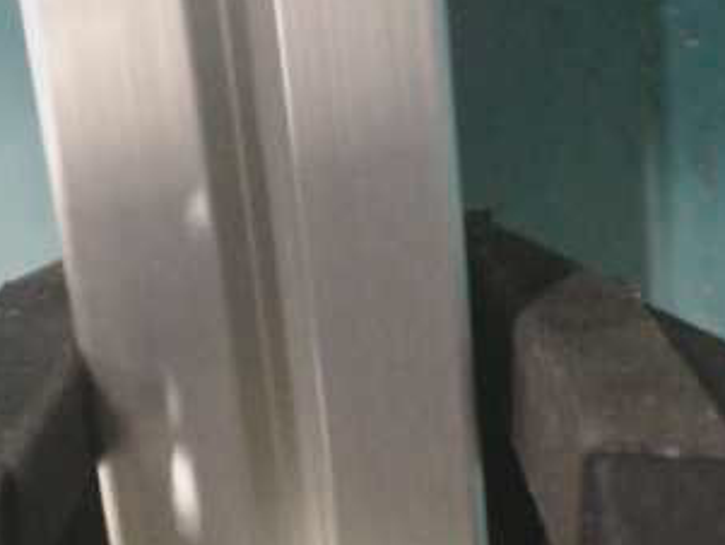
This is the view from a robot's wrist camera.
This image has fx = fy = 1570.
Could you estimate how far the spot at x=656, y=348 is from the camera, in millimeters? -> 111 millimeters
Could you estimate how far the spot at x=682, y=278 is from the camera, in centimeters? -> 17.4 centimeters
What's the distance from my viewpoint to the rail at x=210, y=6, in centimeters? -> 10.8 centimeters
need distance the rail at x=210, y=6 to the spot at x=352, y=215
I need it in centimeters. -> 1.8 centimeters
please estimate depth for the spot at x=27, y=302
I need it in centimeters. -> 12.1 centimeters
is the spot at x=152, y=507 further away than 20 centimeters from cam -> no
